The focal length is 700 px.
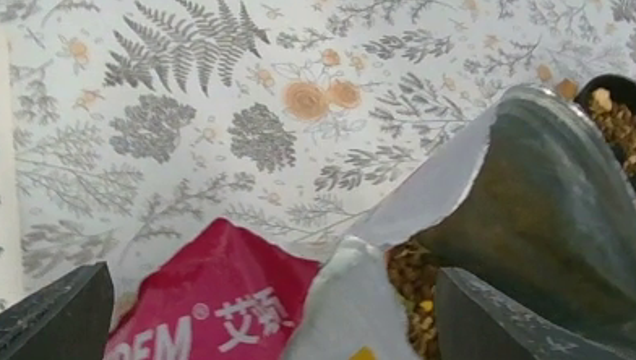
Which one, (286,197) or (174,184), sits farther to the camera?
(286,197)

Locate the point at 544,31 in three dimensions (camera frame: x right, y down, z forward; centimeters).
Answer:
(24.7, -16.3, 78.3)

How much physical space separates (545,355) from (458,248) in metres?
0.24

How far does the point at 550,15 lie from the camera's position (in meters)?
0.80

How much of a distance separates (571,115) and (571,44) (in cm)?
55.0

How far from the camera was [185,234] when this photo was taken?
51.2 cm

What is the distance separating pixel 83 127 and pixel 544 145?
1.147 feet

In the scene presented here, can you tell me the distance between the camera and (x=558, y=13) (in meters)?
0.81

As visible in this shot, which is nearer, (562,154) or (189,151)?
(562,154)

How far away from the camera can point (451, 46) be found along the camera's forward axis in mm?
713

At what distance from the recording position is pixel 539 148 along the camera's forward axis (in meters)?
0.30

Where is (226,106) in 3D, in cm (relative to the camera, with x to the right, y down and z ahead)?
(-7.6, -6.1, 57.5)

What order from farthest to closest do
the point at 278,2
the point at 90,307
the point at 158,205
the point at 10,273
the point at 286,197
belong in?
the point at 278,2 > the point at 286,197 > the point at 158,205 > the point at 10,273 > the point at 90,307

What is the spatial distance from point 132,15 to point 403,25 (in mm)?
269

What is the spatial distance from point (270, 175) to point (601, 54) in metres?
0.46

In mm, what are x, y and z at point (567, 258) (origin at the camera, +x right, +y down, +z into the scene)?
(112, 36, 321)

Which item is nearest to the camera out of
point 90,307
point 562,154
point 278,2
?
point 90,307

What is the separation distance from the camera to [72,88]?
0.53 m

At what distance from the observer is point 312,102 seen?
0.61 meters

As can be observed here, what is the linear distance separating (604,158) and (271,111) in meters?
0.34

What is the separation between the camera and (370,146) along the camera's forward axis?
61.8 cm

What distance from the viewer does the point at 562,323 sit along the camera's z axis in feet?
1.11

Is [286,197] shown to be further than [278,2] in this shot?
No
